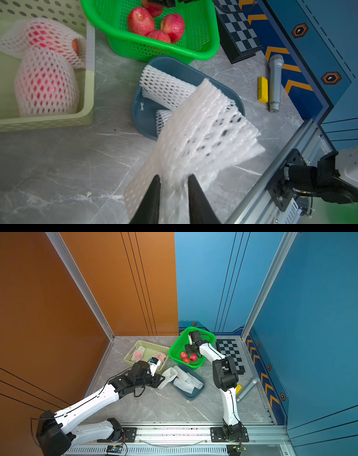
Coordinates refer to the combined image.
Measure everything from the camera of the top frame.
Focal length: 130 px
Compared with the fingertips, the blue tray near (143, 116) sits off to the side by 2.6 in left.
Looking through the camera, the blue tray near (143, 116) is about 10.4 in away.
